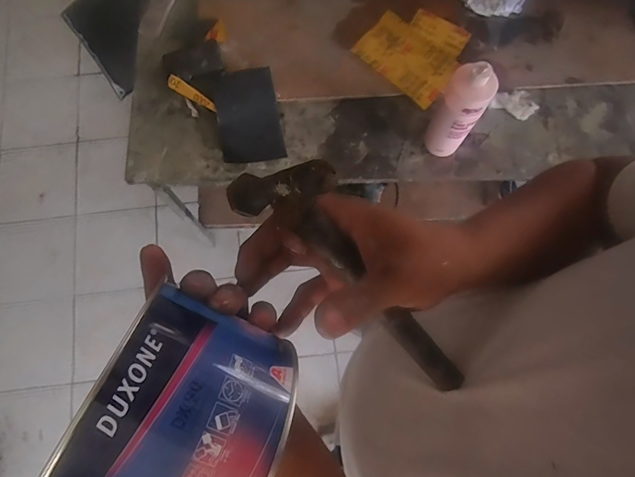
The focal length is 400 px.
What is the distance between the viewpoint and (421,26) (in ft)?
3.29

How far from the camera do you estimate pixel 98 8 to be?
1.06 metres

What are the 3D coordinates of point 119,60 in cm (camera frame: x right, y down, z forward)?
(-58.8, -52.6, 118.6)

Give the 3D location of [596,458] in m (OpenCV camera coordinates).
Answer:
(0.131, 0.103, 0.188)

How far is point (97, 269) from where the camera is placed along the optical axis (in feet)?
4.98

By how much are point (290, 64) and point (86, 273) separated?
43.11 inches

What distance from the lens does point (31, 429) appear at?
4.611ft

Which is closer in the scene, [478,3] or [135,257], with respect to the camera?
[478,3]

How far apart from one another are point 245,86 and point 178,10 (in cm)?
34.2

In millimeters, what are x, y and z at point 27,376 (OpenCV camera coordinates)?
(-1044, 497, 1439)

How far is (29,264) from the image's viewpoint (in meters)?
1.50

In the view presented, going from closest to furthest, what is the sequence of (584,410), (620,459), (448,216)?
1. (620,459)
2. (584,410)
3. (448,216)

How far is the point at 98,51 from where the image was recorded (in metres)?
1.14

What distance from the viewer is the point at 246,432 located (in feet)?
0.55

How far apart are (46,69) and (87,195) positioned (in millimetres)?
626

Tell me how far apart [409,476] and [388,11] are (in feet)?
3.42

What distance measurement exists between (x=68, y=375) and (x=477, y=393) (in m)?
1.59

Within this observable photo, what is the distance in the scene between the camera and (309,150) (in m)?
0.91

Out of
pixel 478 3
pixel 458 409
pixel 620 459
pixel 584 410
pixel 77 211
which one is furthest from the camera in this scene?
pixel 77 211

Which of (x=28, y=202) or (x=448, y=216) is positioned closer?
(x=448, y=216)

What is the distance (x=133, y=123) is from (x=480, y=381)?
0.96 meters

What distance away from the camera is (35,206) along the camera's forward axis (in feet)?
5.20

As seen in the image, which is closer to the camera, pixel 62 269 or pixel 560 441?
pixel 560 441
